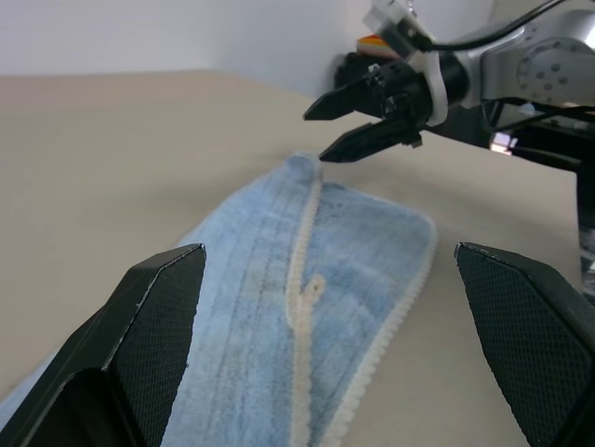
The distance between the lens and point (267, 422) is 14.1 cm.
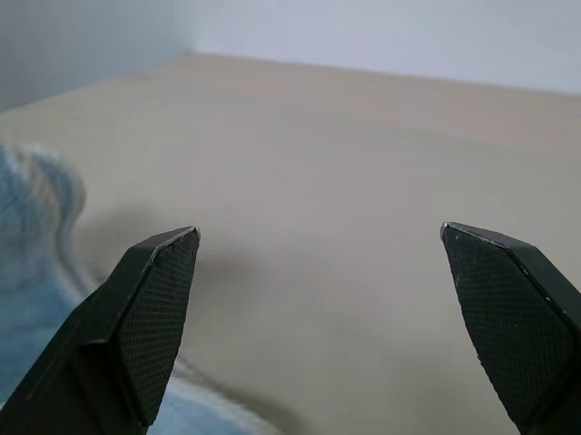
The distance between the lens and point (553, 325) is 6.1 cm.
